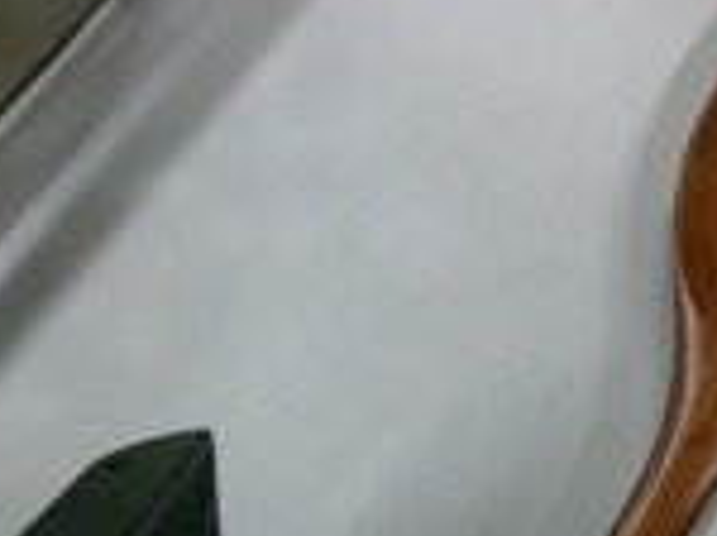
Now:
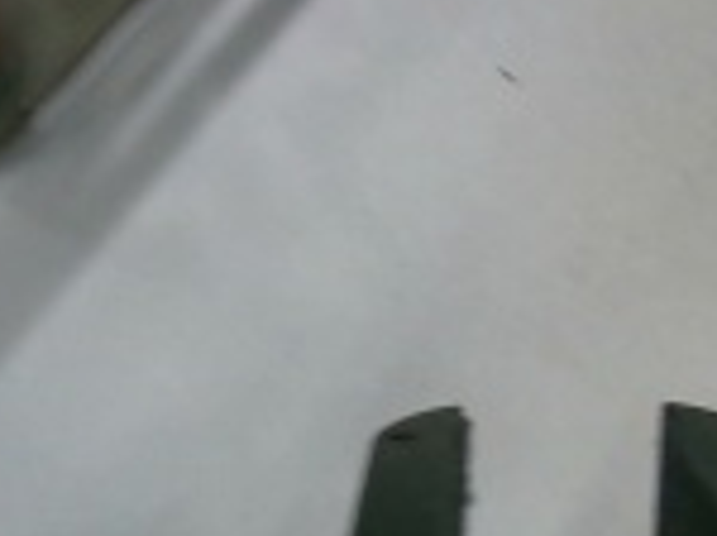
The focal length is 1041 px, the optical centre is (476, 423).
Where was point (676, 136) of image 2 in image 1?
out of view
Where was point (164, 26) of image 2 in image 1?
out of view
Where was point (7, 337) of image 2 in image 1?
out of view
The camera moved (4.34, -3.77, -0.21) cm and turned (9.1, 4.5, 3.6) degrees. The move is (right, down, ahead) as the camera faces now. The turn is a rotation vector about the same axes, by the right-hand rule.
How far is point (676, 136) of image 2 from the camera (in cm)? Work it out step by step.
Match in image 1: out of view, so can't triangulate
Estimated depth: about 18.7 cm
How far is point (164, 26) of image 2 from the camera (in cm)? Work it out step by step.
Match in image 1: out of view, so can't triangulate
Estimated depth: about 18.6 cm
